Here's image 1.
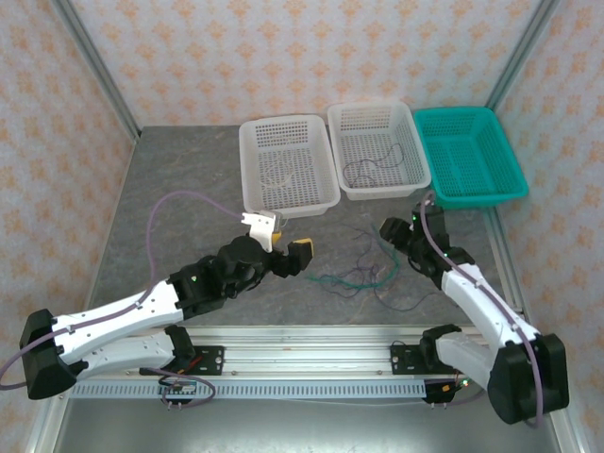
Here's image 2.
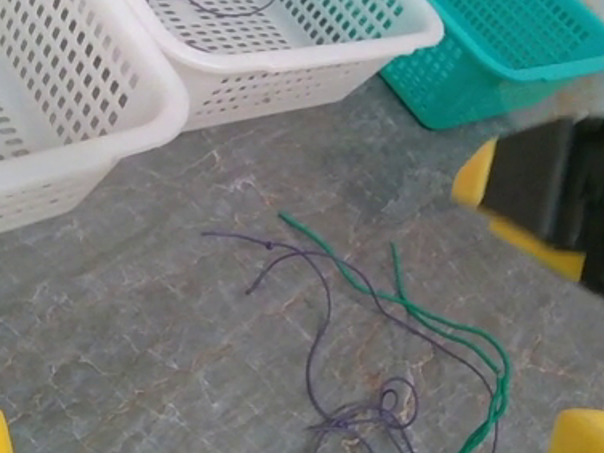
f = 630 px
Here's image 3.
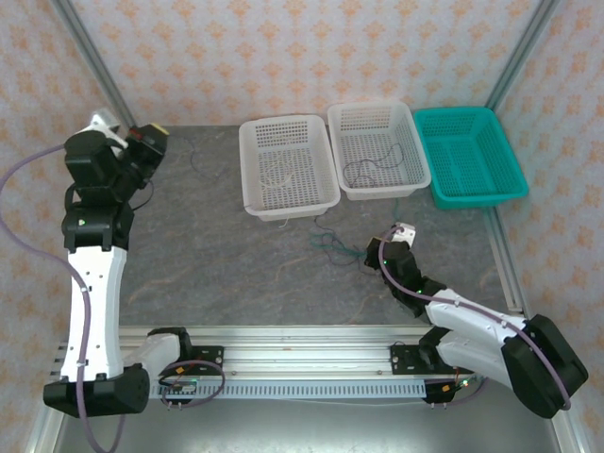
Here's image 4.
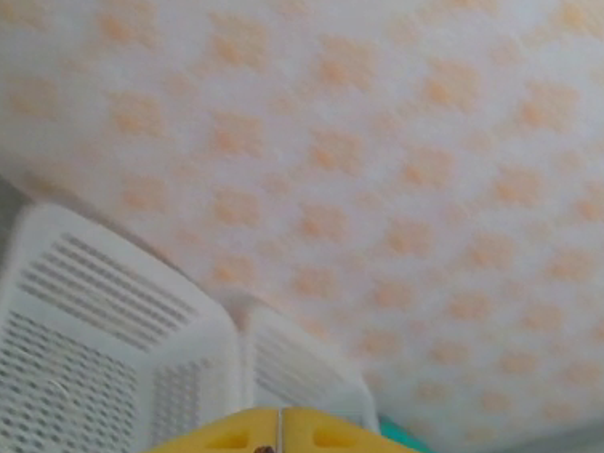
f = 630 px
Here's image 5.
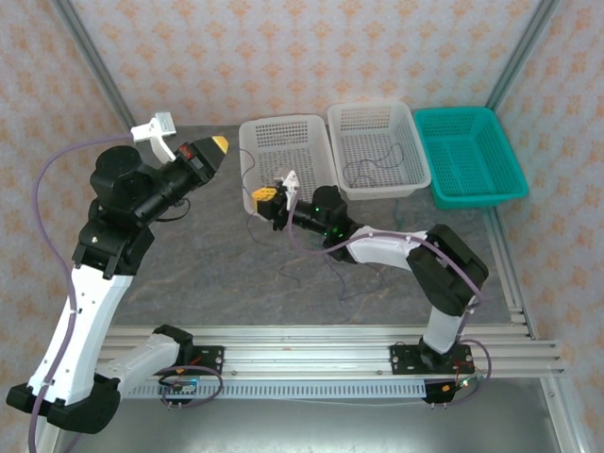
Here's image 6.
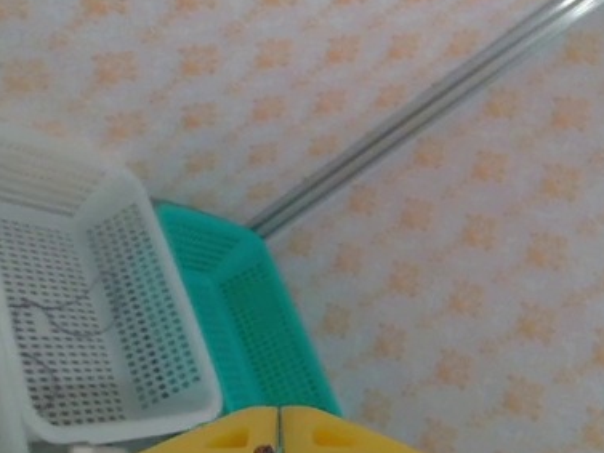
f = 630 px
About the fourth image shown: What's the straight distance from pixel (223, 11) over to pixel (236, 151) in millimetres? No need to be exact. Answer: 141 millimetres
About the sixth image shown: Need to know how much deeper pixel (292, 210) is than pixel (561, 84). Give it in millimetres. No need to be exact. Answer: 155 millimetres
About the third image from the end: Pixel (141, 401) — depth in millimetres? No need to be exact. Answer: 637 millimetres
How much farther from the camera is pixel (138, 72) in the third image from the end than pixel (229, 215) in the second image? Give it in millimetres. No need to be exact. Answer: 113 millimetres
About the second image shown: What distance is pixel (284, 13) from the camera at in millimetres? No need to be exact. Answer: 585 millimetres
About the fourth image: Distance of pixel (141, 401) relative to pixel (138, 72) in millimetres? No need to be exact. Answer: 327 millimetres
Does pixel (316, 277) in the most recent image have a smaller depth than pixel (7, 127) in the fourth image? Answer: no
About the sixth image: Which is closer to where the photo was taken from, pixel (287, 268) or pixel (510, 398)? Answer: pixel (510, 398)
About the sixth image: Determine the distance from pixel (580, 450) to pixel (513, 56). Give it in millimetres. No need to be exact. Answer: 515 millimetres
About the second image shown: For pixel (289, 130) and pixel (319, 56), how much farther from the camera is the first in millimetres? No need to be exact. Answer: 113 millimetres
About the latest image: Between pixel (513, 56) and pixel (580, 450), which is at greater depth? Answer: pixel (513, 56)
